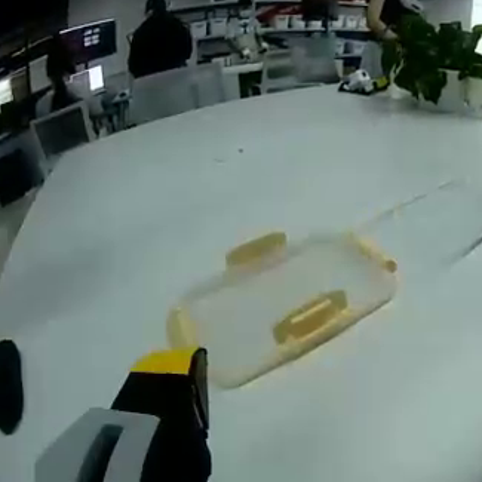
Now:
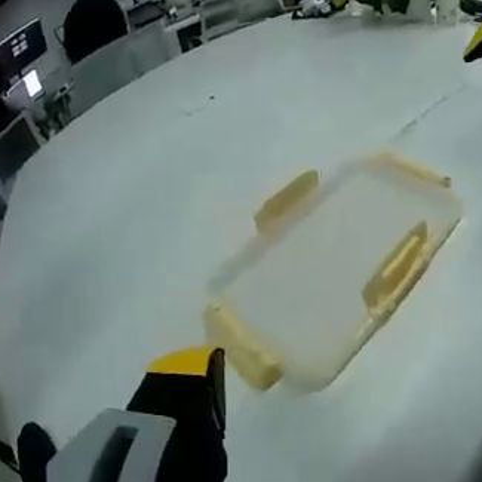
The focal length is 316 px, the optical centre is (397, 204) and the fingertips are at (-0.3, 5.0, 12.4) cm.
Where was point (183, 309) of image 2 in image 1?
[155, 308]
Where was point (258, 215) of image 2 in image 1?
[230, 256]
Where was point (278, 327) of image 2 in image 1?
[214, 339]
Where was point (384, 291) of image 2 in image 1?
[294, 334]
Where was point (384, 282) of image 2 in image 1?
[293, 327]
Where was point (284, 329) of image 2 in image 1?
[218, 342]
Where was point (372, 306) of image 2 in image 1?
[281, 342]
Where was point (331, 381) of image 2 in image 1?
[239, 386]
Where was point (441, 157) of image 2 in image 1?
[402, 245]
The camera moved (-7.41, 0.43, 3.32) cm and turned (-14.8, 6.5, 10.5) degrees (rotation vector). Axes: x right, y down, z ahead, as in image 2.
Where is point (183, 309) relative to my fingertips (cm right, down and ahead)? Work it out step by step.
Same point in image 1: (155, 308)
Lens distortion: too large to triangulate
Estimated depth ≈ 17.5 cm
Right of the camera ≈ -15.1 cm
Down from the camera ≈ 7.4 cm
Offset = (right, down, depth) − fingertips = (-15.1, 7.4, 17.5) − (-0.3, 5.0, 12.4) = (-14.8, 2.4, 5.1) cm
Between the fingers? no
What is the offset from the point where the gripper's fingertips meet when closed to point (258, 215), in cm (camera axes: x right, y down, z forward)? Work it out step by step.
Same point in image 1: (230, 256)
Lens distortion: too large to triangulate
Estimated depth ≈ 19.6 cm
Right of the camera ≈ -9.3 cm
Down from the camera ≈ 0.7 cm
Offset = (right, down, depth) − fingertips = (-9.3, 0.7, 19.6) − (-0.3, 5.0, 12.4) = (-9.0, -4.3, 7.2) cm
Between the fingers? no
